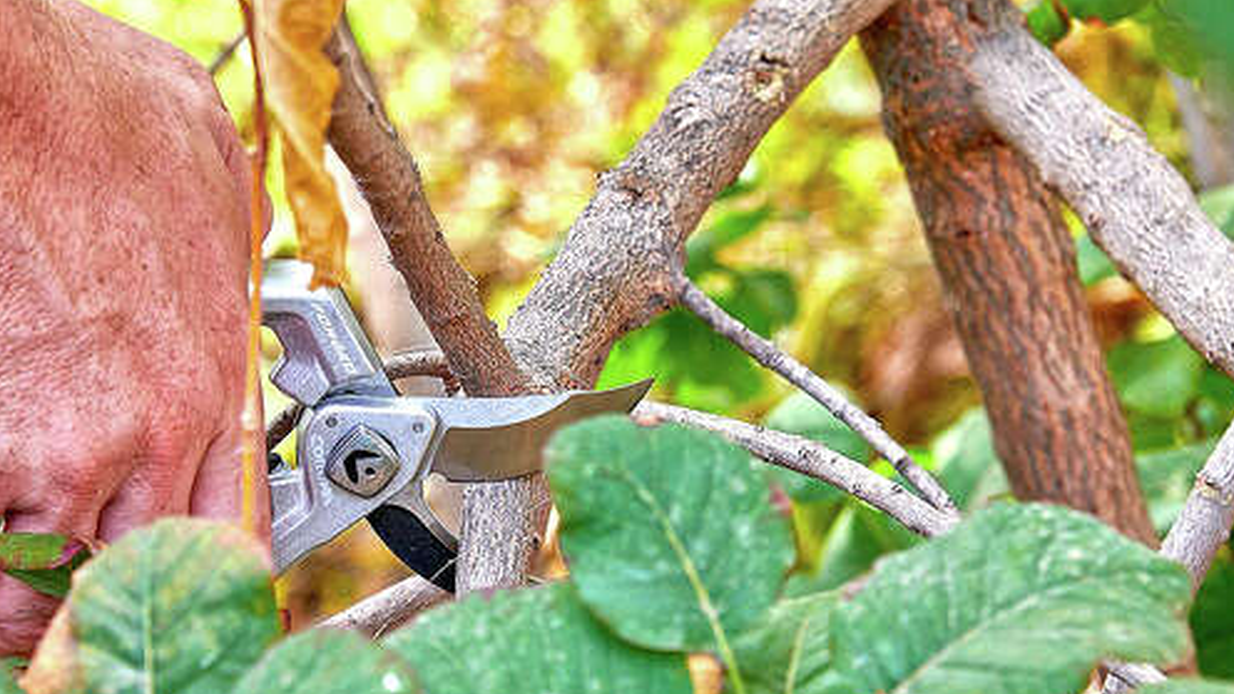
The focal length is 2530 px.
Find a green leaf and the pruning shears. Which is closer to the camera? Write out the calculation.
Green leaf: at (1001, 623), depth ≈ 41.6 cm
Pruning shears: at (324, 471), depth ≈ 60.7 cm
Compare the depths: 41.6 < 60.7
Answer: green leaf
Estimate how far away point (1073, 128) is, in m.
0.69
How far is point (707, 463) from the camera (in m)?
0.42
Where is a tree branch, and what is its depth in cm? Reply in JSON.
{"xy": [702, 148], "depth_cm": 65.2}
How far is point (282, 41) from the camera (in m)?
0.43
